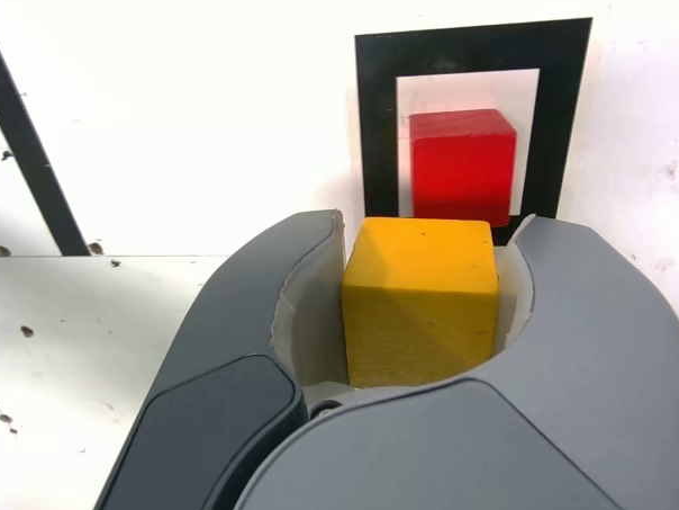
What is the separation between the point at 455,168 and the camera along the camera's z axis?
173 mm

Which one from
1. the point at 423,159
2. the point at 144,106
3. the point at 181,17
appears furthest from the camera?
the point at 144,106

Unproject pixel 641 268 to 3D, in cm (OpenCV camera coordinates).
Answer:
(16.1, 0.7, 23.0)

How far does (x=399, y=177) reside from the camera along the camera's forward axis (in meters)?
0.220

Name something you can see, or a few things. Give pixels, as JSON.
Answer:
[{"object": "yellow block", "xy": [421, 311]}]

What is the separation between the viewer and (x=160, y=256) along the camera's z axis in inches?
10.29

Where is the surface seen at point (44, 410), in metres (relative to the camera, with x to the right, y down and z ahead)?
(-0.240, 0.126, 0.355)

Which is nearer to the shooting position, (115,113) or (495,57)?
(495,57)

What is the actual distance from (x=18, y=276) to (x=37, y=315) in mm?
32

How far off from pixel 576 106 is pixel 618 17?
0.117 ft

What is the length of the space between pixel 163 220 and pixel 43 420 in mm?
243

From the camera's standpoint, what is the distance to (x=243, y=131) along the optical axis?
0.217 meters

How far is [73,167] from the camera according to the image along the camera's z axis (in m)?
0.237

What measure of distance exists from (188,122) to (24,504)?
1.508 ft

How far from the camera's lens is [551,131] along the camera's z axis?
0.656 feet

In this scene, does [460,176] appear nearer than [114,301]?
Yes

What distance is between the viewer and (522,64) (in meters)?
0.188

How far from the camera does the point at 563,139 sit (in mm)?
201
